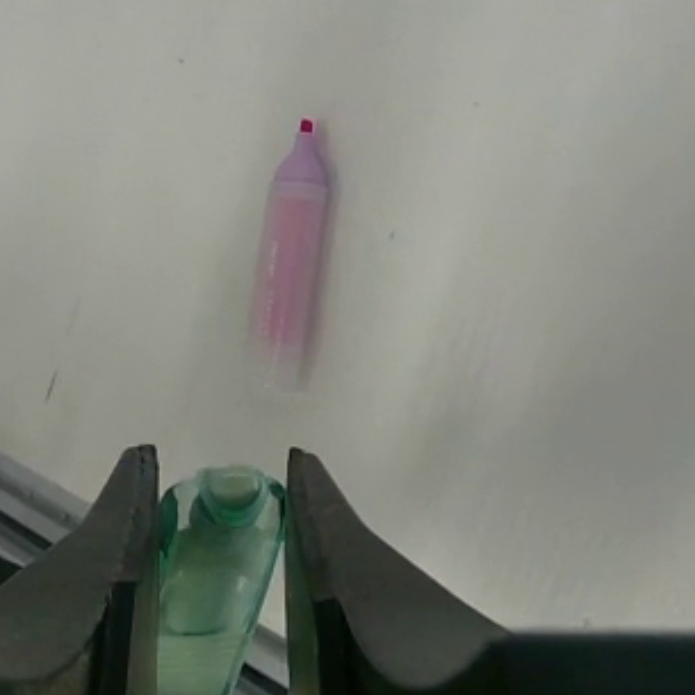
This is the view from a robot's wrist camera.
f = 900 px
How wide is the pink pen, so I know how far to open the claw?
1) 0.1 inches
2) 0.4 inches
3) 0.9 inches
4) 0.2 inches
3
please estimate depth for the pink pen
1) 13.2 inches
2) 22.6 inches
1
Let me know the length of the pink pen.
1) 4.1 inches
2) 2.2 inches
1
